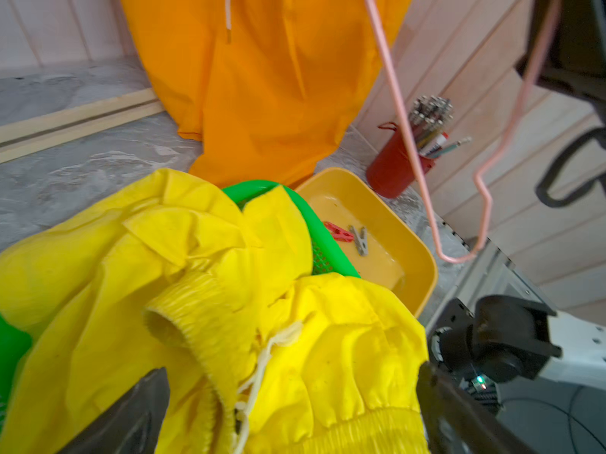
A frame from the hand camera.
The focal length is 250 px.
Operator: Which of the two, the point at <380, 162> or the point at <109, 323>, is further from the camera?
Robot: point at <380, 162>
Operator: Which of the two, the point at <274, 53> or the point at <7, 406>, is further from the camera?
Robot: point at <274, 53>
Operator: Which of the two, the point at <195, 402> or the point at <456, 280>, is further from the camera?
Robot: point at <456, 280>
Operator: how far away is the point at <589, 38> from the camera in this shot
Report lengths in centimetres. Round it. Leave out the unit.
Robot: 13
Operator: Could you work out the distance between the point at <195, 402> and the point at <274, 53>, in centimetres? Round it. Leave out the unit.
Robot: 42
